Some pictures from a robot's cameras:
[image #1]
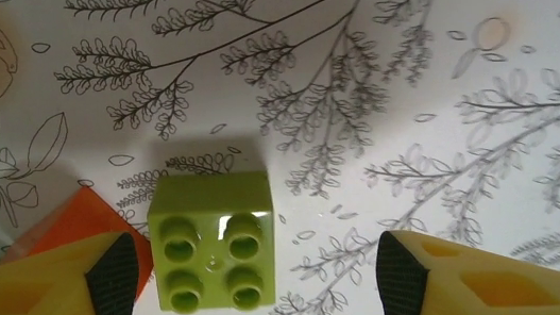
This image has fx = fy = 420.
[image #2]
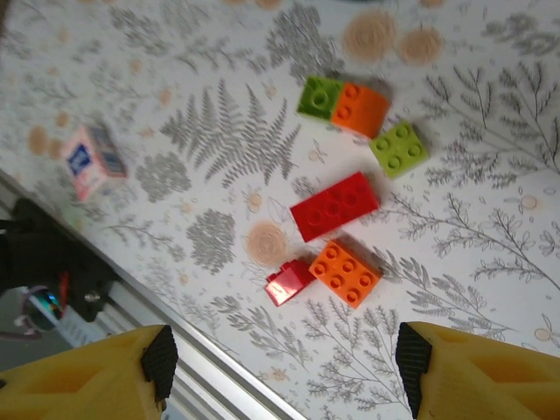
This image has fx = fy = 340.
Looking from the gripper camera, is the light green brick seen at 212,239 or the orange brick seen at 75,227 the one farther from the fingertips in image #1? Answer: the orange brick
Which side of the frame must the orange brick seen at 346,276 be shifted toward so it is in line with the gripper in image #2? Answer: left
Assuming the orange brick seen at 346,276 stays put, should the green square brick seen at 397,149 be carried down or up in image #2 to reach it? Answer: down
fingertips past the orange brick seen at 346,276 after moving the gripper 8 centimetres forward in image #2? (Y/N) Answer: N
